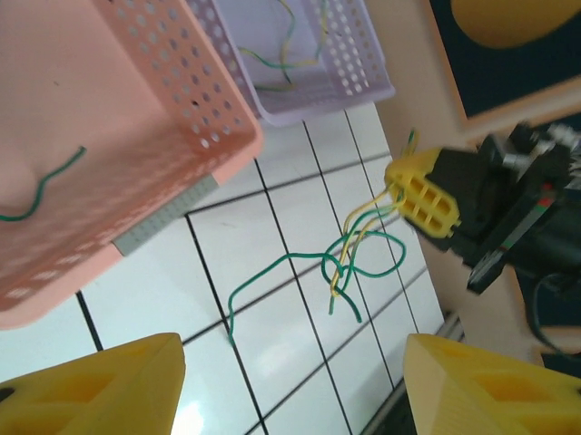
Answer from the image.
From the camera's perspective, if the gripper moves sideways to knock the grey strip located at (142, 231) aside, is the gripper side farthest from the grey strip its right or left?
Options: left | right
right
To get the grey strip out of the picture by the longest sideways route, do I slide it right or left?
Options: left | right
right
